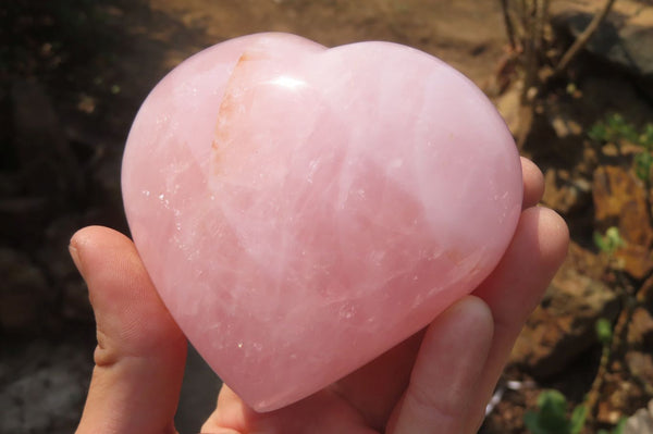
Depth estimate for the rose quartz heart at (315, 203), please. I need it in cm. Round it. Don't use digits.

Twenty-four centimetres

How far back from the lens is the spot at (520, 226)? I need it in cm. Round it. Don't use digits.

Twenty-six centimetres

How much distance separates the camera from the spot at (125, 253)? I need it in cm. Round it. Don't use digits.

Twenty-six centimetres

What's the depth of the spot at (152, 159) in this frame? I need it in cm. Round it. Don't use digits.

Twenty-six centimetres

